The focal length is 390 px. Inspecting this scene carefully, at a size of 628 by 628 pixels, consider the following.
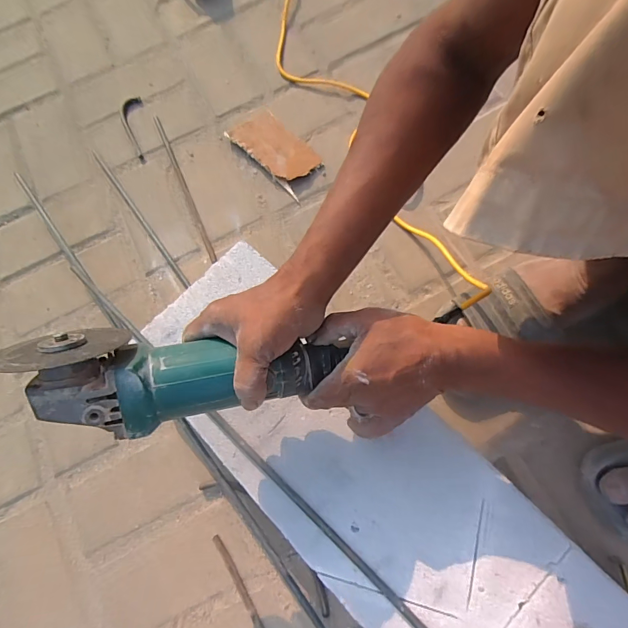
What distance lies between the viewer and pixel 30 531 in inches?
18.93

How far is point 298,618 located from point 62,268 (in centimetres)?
57.0

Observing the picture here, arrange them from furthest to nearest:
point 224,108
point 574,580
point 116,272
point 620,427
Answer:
point 224,108
point 116,272
point 574,580
point 620,427

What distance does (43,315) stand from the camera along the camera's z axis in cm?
56.8

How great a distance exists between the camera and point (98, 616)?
45.2cm

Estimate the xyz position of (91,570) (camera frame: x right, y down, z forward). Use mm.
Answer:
(-270, 311, 466)

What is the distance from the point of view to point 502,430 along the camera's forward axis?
485mm

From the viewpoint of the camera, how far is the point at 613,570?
0.418m

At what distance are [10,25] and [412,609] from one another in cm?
112.8

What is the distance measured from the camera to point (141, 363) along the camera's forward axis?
0.295 m

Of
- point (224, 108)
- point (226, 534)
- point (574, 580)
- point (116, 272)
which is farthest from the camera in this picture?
point (224, 108)

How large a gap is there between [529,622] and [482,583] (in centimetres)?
5.0

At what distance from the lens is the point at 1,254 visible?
1.951 feet

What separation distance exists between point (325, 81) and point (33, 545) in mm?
804

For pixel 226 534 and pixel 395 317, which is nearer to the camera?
pixel 395 317

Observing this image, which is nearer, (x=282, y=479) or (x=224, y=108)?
(x=282, y=479)

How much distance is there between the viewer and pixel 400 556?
38.8cm

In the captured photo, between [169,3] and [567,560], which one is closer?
[567,560]

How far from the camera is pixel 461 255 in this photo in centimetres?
56.2

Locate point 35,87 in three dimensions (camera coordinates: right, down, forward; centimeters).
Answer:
(-49.8, -40.4, 69.6)

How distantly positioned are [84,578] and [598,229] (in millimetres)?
611

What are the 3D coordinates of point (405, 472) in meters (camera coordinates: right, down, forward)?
(0.098, 0.171, 0.417)

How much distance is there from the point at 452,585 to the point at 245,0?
3.134ft
